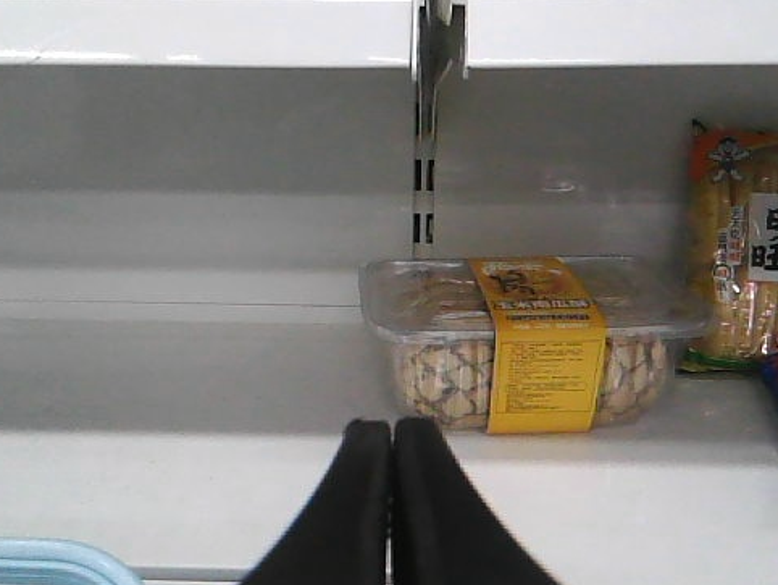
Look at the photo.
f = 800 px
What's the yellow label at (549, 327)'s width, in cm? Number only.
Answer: 7.0
